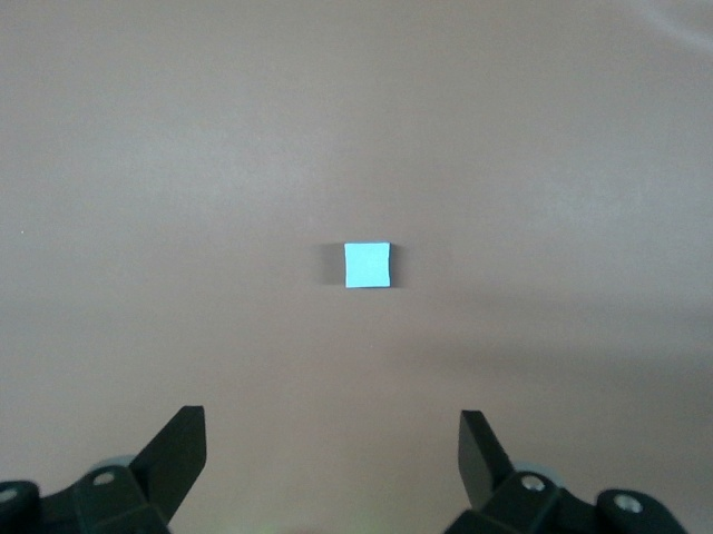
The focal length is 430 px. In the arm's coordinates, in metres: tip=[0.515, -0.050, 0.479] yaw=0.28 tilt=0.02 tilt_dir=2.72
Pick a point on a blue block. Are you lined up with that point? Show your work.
Blue block: pixel (368, 258)
Where the gripper would land: (358, 288)
Offset right in the image ≈ 0.015 m
Offset up in the image ≈ 0.047 m
Image right, in the arm's axes = (cos(yaw), sin(yaw)) = (cos(0.28), sin(0.28)) = (0.961, 0.276)
Image up, in the arm's axes = (-sin(yaw), cos(yaw)) = (-0.276, 0.961)
Move = offset right × image right + offset up × image up = 0.015 × (0.961, 0.276) + 0.047 × (-0.276, 0.961) = (0.001, 0.049) m
Target = tip + move = (0.515, -0.050) + (0.001, 0.049) = (0.516, -0.001) m
Length of the move = √(0.001² + 0.049²) = 0.049 m
Lined up (within 0.02 m)? 0.049 ≥ 0.02, so no
